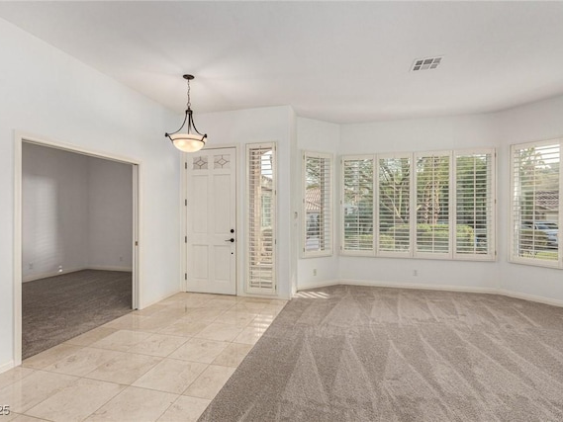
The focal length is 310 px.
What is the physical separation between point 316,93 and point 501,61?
2199mm

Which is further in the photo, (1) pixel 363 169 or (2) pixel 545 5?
(1) pixel 363 169

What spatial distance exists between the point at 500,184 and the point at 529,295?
188 centimetres

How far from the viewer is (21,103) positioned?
9.39 feet

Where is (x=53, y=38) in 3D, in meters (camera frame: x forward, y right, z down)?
(2.98, -2.28, -1.73)

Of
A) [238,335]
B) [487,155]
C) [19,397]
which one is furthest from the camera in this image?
[487,155]

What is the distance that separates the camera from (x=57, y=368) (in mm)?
2787

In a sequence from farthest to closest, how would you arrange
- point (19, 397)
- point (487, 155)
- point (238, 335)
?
point (487, 155) > point (238, 335) > point (19, 397)

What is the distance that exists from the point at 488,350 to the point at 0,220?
4945 millimetres

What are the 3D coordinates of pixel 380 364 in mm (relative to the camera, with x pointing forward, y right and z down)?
(2967, 939, 1463)

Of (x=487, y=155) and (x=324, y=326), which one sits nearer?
(x=324, y=326)

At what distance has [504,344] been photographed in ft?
11.3

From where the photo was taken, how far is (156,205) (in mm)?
4810

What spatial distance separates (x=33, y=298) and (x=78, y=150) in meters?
3.04

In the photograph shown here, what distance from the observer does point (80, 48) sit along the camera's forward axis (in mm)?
3189

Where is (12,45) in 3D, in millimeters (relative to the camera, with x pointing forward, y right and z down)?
(2764, -2510, -1541)

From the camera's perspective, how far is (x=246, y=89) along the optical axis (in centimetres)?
428

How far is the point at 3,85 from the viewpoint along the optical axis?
2699 mm

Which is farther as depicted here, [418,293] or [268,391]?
[418,293]

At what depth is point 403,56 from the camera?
3450mm

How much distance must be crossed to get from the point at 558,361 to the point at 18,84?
230 inches

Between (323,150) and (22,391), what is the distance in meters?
5.23

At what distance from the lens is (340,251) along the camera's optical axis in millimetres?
6061
